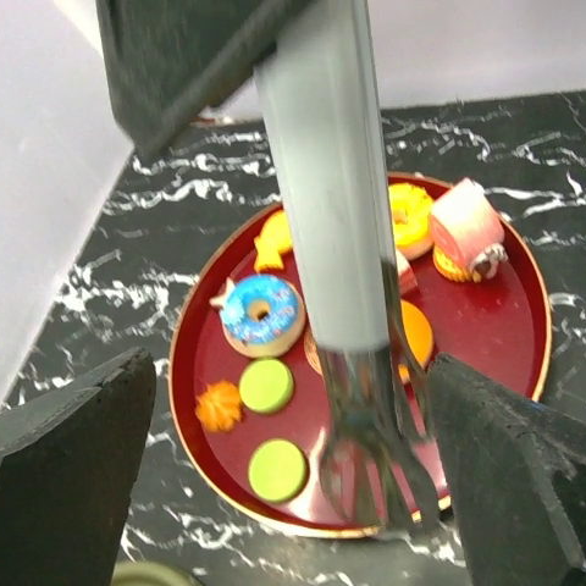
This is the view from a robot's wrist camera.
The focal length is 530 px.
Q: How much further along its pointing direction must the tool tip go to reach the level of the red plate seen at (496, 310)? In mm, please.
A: Still 162 mm.
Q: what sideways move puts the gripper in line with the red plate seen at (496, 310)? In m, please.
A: 0.150 m to the right.
